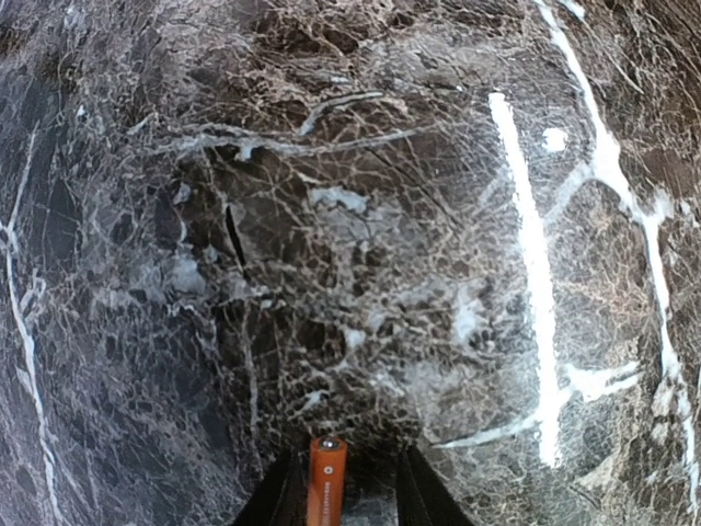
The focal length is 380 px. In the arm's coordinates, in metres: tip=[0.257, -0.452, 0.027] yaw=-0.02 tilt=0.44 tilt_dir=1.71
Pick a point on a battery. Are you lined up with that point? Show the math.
Battery: at (330, 449)
Going straight down, the gripper lands at: (350, 461)
Gap right in the picture ≈ -0.005 m
Gap up in the picture ≈ 0.004 m
Picture right, in the arm's axes = (cos(yaw), sin(yaw)) = (cos(-0.02), sin(-0.02)) = (1.000, -0.020)
Picture up, in the arm's axes = (-sin(yaw), cos(yaw)) = (0.020, 1.000)
Move = gap right · picture right + gap up · picture up = -0.005 · (1.000, -0.020) + 0.004 · (0.020, 1.000) = (-0.005, 0.004) m
Target = tip + move = (0.257, -0.452) + (-0.005, 0.004) = (0.252, -0.448) m
Length of the move = √((-0.005)² + 0.004²) = 0.006 m
Lined up (within 0.02 m)? 0.006 < 0.02, so yes
